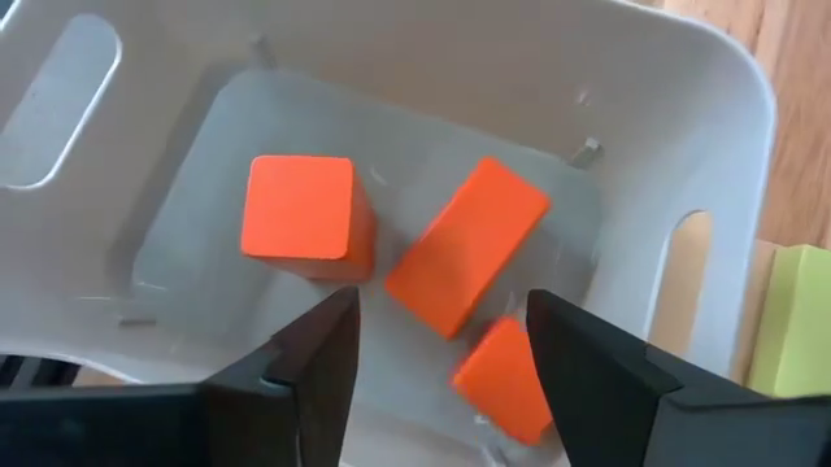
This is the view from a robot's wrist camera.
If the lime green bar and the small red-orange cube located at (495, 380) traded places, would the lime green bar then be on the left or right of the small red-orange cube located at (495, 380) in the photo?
Left
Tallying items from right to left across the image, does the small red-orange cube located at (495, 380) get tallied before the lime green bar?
No
